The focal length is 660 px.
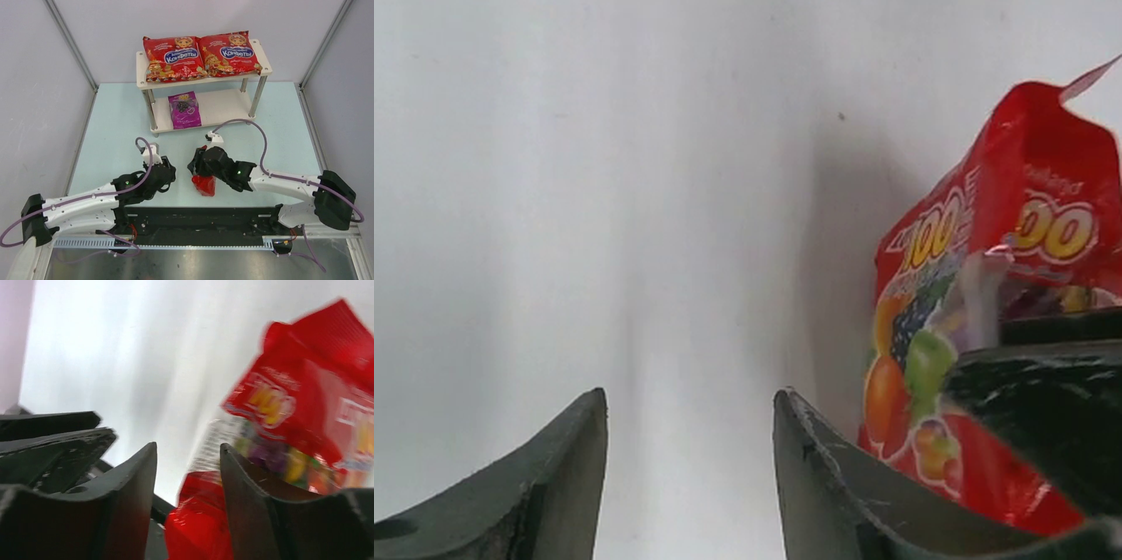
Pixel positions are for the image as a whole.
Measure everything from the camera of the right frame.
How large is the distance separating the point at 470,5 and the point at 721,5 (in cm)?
11.1

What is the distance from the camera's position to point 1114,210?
0.712 ft

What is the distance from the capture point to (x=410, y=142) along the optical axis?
0.237 m

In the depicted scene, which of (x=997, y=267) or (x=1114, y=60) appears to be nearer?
(x=997, y=267)

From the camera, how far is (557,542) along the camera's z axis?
9.3 cm

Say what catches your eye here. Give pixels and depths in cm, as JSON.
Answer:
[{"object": "bag", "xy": [992, 310], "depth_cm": 19.9}]

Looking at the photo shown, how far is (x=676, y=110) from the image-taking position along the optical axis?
0.948 ft

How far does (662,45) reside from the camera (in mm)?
292

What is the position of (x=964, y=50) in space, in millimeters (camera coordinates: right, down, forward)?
(115, -122, 371)

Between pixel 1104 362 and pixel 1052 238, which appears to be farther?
pixel 1052 238

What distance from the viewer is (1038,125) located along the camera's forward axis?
216 mm

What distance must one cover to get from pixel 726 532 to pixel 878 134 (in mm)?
204

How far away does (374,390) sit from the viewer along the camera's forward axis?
8.44 inches

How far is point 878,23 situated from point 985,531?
0.320 meters

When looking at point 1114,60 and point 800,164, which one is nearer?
point 800,164

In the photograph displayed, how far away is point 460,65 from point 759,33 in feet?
0.450

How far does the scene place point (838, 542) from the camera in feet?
0.277

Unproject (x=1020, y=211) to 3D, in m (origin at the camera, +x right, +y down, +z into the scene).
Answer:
(0.080, -0.020, 0.202)
